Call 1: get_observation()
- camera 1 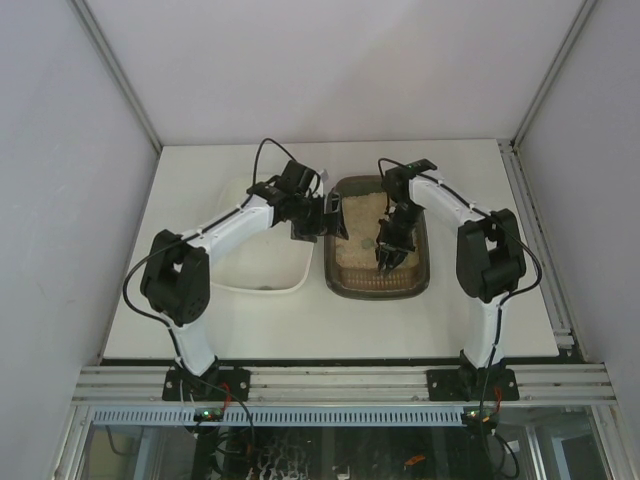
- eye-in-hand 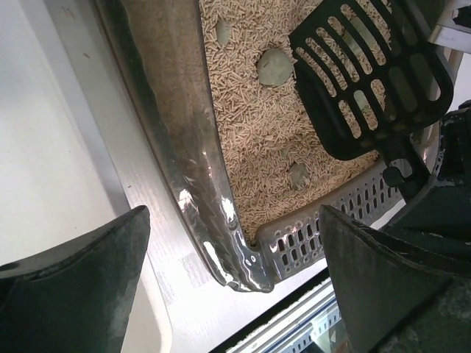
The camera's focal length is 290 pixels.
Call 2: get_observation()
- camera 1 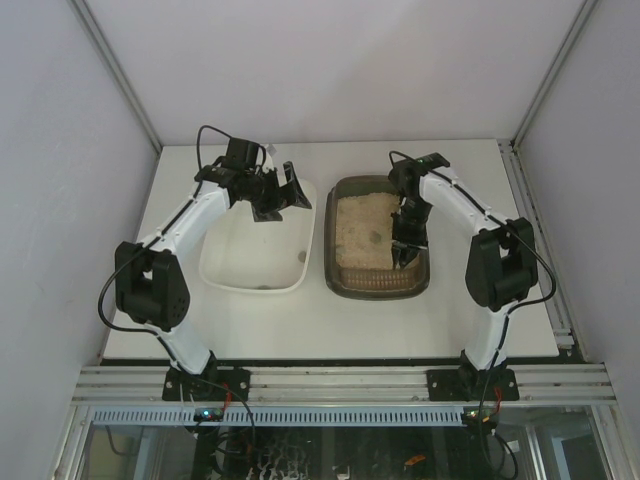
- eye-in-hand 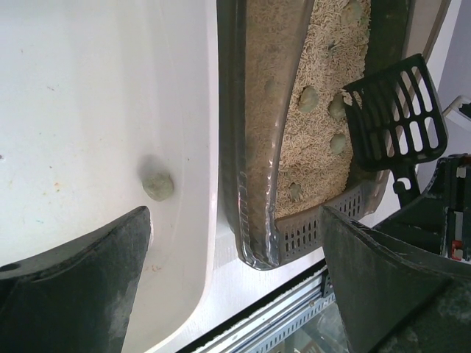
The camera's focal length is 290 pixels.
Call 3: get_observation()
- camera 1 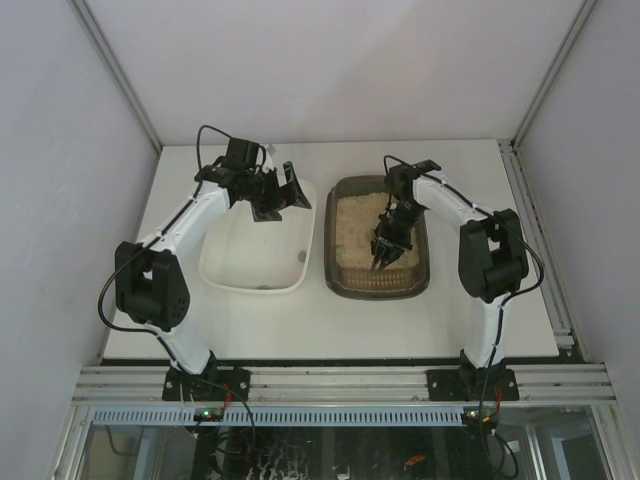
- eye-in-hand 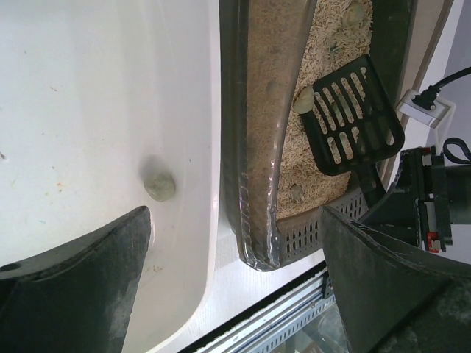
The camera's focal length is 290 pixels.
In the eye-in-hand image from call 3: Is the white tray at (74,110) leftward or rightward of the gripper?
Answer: left
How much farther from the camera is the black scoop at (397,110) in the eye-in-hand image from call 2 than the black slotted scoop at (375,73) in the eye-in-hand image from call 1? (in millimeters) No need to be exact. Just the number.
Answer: 124
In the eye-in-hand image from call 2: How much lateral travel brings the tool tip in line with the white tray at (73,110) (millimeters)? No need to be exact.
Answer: left by 127
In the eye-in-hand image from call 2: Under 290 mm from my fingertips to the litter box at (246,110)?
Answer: yes
